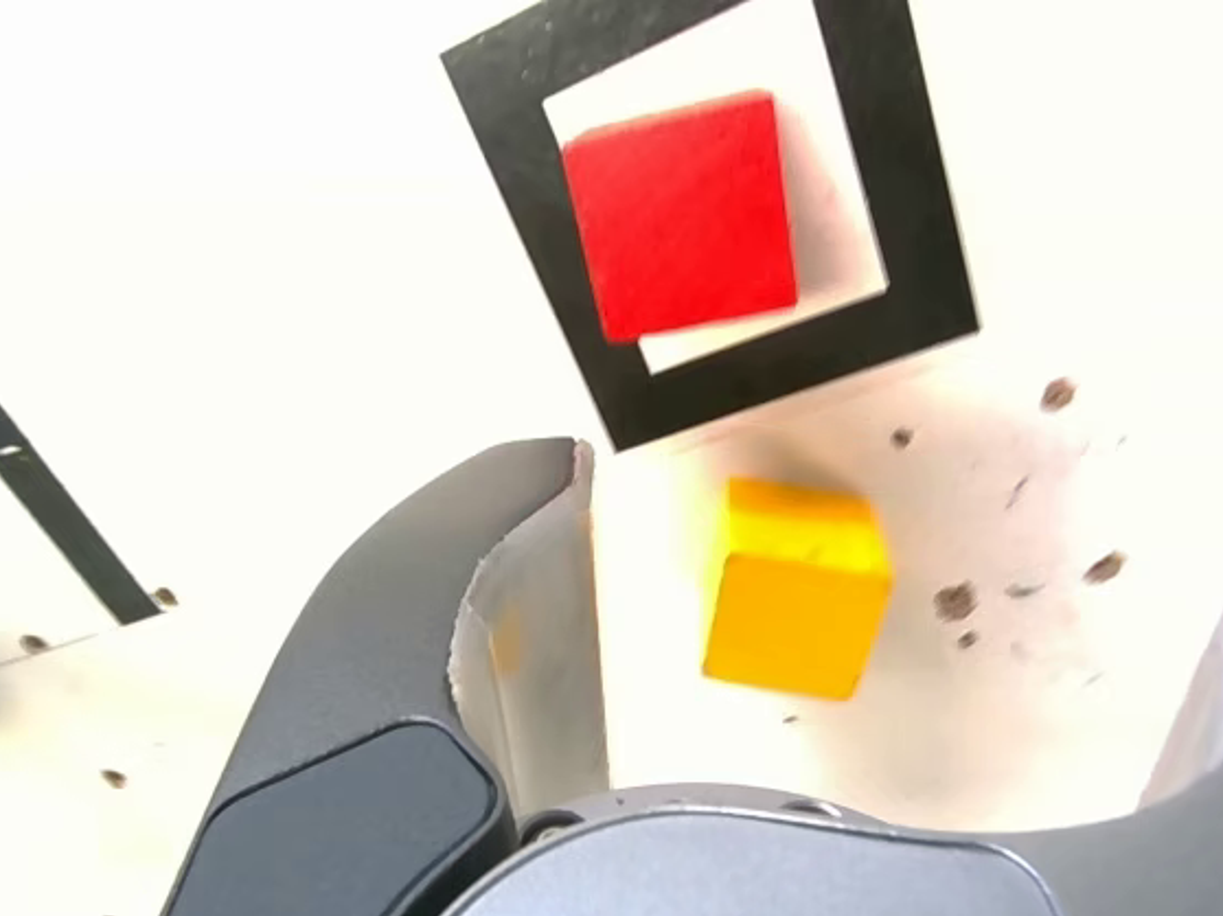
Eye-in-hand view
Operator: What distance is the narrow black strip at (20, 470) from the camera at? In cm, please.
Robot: The depth is 27.0cm.
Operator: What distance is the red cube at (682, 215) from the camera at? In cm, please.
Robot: The depth is 16.6cm.
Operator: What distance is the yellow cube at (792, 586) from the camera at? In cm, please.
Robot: The depth is 20.3cm.
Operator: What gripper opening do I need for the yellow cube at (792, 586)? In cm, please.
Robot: It's about 4.2cm across.
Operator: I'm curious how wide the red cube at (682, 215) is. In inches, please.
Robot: Around 1.6in across.
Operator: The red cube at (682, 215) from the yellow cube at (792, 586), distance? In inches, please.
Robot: 3.5in
